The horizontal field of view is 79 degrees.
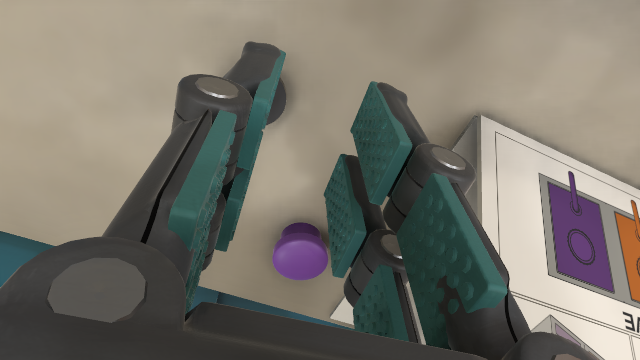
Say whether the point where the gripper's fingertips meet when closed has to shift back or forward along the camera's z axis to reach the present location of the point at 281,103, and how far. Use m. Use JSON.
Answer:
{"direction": "forward", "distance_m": 0.072}

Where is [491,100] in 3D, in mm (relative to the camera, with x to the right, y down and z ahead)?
(95, -44, 215)

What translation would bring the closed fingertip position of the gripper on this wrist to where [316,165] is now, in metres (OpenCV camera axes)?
(0.002, 0.000, 0.107)

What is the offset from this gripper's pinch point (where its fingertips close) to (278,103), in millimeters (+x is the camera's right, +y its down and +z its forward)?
(-17, -31, 72)

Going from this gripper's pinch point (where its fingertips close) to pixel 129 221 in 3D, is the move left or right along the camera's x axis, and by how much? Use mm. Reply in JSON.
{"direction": "left", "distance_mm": 21}

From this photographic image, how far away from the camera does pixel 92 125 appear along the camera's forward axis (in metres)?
0.218

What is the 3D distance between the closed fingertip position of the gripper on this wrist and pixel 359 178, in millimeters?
21

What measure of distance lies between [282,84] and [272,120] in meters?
0.021

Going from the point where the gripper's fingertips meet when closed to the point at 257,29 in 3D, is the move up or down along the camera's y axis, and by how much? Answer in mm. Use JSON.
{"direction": "up", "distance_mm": 66}

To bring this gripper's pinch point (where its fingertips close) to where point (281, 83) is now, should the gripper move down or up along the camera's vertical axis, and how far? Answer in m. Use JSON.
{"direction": "up", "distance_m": 0.040}

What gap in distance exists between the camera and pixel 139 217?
0.052 m

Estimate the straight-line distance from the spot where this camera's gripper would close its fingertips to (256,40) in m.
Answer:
0.094

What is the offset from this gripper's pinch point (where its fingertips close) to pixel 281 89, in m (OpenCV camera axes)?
(-0.015, -0.037, 0.068)

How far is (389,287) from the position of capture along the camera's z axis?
9.7 centimetres

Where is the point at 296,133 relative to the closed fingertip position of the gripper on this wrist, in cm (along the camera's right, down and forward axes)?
(-0.9, -1.8, 9.5)

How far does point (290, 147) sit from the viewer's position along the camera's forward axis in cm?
22.8

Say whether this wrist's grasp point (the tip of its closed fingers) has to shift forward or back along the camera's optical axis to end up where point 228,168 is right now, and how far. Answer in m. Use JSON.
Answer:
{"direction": "back", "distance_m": 0.039}

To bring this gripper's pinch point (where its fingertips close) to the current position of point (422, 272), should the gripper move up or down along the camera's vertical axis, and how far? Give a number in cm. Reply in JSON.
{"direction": "down", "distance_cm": 2.8}
